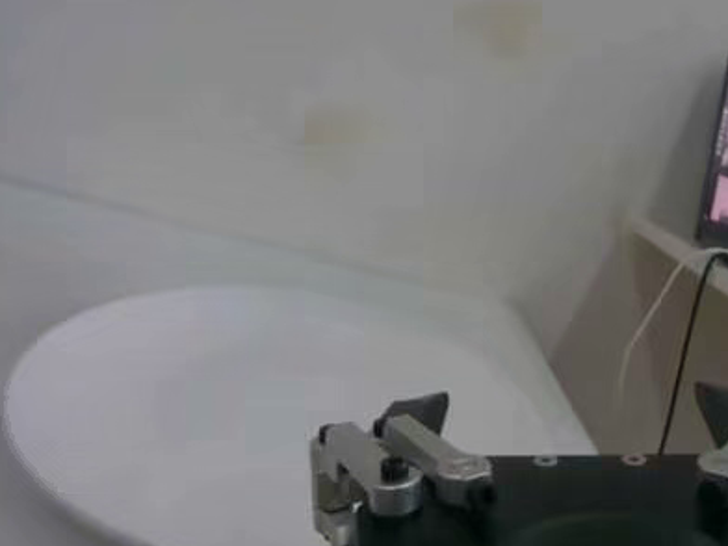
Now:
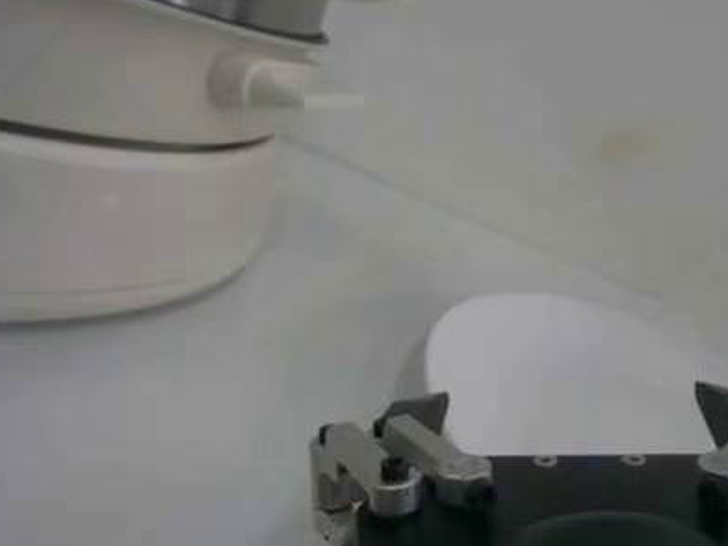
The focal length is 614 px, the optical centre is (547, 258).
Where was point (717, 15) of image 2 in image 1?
[391, 0]
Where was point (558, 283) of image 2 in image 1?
[264, 272]
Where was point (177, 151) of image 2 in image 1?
out of view
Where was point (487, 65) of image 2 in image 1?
[162, 61]
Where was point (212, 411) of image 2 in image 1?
out of view
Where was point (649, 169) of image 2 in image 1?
[352, 152]
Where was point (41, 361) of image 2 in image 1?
out of view
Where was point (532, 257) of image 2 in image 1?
[240, 250]
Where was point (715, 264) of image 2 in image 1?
[434, 234]
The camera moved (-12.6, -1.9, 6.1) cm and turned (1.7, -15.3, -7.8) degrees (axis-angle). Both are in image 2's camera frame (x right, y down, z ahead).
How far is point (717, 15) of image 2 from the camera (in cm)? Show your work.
In image 1: (391, 0)
Lens distortion: small
With the camera's turn undone = (391, 0) rotated by (-1.7, 15.3, 7.8) degrees = (592, 20)
Parallax in x = 592 − 717 = -125 px
Pixels from centre = 592 − 547 = 45 px
Depth = (focal length × move right − pixels from centre × move ahead) ÷ parallax = (614 × (-12.6) − 45 × 6.1) ÷ (-125) = (-7736.4 − 274.5) ÷ (-125) = -8010.9 ÷ (-125) = 64.1 cm
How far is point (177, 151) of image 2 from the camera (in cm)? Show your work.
In image 1: out of view, so can't triangulate
Estimated depth ≈ 27.1 cm
